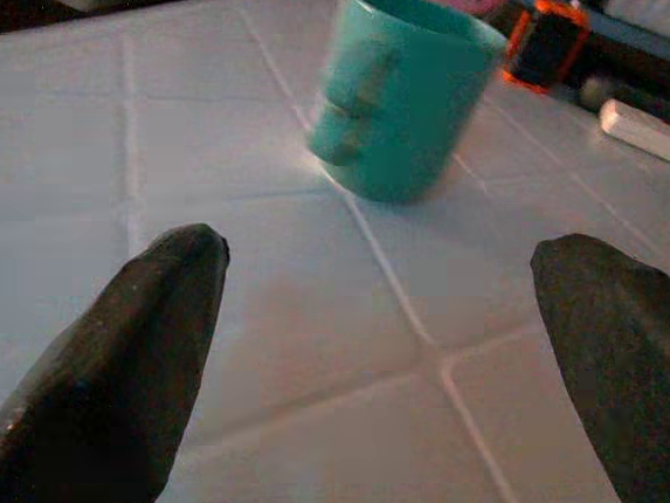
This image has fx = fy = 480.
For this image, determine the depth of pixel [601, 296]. 3.1 inches.
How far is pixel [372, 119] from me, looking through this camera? 8.4 inches.
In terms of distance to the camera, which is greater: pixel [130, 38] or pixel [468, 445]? Pixel [130, 38].
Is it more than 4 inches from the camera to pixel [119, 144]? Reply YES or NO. YES.
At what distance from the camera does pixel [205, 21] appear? 15.6 inches.
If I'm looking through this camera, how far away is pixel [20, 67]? 10.1 inches.
